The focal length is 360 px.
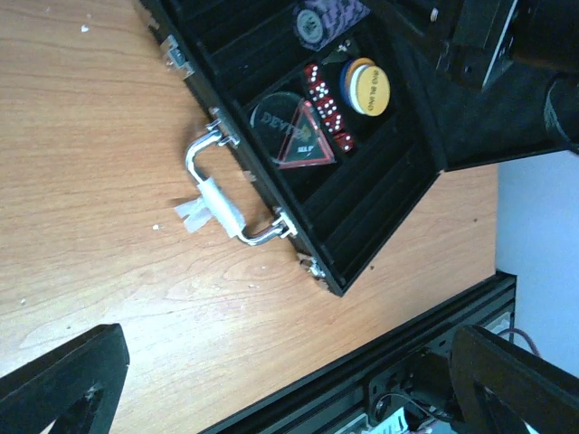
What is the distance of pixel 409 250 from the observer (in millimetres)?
459

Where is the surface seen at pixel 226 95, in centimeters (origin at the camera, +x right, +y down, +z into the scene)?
(-4.3, -8.8, 25.2)

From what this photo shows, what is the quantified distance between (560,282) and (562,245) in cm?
6.6

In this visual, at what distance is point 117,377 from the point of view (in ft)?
0.297

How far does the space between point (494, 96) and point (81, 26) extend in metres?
0.368

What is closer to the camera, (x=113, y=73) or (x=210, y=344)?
(x=113, y=73)

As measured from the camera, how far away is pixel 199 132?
28.0 cm

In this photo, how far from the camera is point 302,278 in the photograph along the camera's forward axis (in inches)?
14.11

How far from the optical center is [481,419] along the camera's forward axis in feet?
0.262

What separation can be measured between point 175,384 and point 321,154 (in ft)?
0.784

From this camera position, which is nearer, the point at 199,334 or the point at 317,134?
the point at 199,334

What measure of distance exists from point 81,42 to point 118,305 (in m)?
0.181

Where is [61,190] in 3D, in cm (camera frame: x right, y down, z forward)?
(-14.7, -1.9, 23.0)

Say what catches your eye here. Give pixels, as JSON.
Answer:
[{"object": "clear dealer disc", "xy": [294, 136]}]

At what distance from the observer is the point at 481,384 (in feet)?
0.262

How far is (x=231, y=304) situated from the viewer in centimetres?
31.3

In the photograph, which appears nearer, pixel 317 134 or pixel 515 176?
pixel 317 134

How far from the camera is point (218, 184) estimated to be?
11.57 inches
